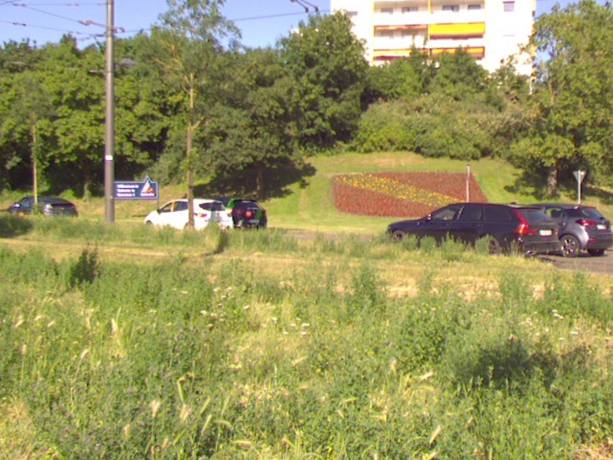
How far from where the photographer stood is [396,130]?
53.6m

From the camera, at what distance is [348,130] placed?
53.0 meters

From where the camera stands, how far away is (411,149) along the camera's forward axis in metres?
53.5

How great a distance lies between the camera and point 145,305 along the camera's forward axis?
8188mm

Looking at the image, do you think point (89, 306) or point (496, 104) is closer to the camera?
point (89, 306)

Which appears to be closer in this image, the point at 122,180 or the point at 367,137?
the point at 367,137

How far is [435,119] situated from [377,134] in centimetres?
417

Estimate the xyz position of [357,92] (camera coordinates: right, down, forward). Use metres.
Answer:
(3.52, -9.04, 53.44)

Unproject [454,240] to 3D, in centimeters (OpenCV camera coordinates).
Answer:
(334, 22, 1774)

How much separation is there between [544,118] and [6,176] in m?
42.7

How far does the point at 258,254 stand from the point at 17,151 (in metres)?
51.5

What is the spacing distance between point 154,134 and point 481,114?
23.0 m

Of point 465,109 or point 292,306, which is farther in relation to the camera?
point 465,109

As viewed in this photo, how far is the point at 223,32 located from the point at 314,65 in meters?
28.3

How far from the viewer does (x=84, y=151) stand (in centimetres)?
5239

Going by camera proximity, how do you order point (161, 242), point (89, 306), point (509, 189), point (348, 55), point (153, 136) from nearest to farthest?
point (89, 306), point (161, 242), point (509, 189), point (348, 55), point (153, 136)

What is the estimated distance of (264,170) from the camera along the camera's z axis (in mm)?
54010

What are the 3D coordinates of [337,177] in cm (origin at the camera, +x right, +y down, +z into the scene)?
(205, -331, 5085)

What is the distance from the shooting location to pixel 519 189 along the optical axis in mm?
48087

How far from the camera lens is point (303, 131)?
153 feet

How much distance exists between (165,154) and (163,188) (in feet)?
7.72

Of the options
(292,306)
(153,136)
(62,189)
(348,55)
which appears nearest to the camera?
(292,306)

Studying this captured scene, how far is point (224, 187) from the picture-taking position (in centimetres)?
5205
